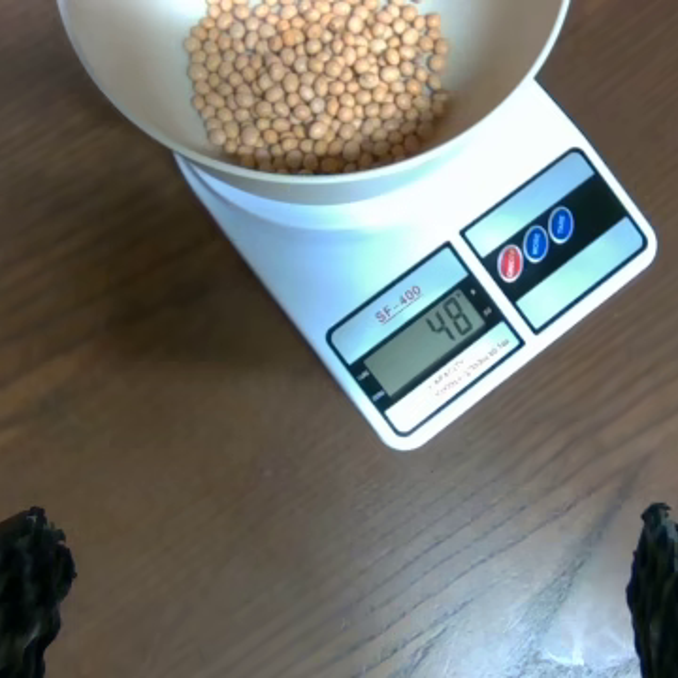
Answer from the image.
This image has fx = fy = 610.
end effector lateral offset to the bowl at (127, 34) ... left: 84 millimetres
end effector lateral offset to the display at (449, 322) ... right: 40 millimetres
end effector lateral offset to the scale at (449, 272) ... right: 41 millimetres
the bowl ahead of fingertips along the tool axis ... 180 millimetres
gripper line to the bowl, vertical (wrist cam) ... up: 75 millimetres
the display at (449, 322) along-axis distance ahead of gripper ... 165 millimetres
the scale distance along gripper axis ... 176 millimetres
